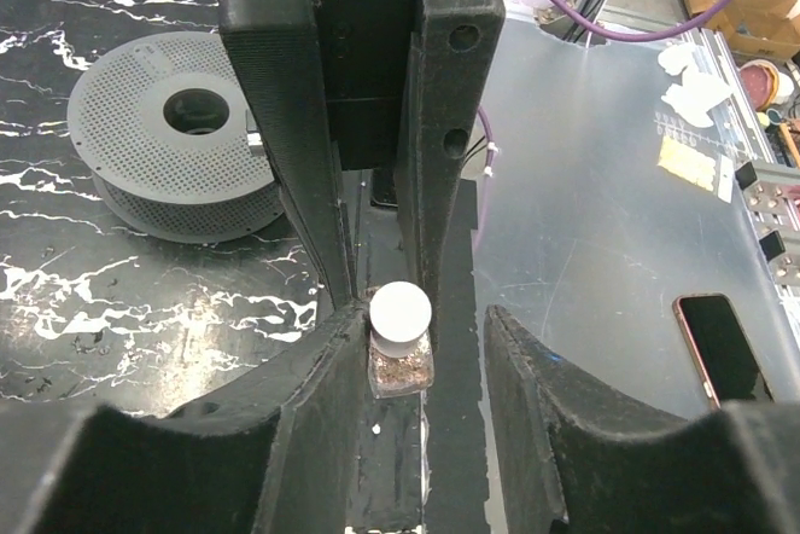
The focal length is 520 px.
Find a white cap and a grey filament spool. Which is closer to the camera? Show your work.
White cap: pixel (400, 313), depth ~ 13.1 cm
Grey filament spool: pixel (176, 134), depth ~ 44.1 cm
Depths: 13.1 < 44.1
Closer to the camera: white cap
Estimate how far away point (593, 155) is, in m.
0.655
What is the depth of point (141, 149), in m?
0.426
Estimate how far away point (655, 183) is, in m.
0.662
